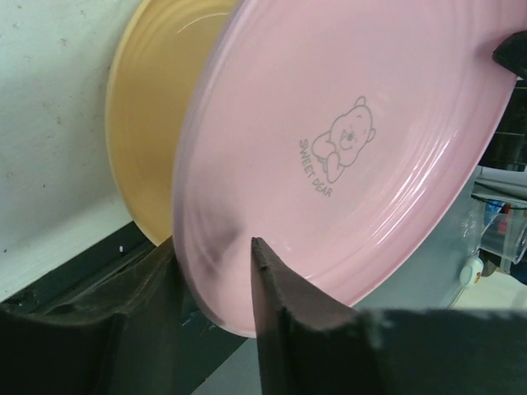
The answer for where the pink plate seen at (352,95) is vertically in the image relative to the yellow plate seen at (174,26) is down.
In the image, the sideways direction toward the yellow plate seen at (174,26) for the gripper is left.
The photo shows the pink plate seen at (352,95), relative to the yellow plate seen at (174,26), on the right.
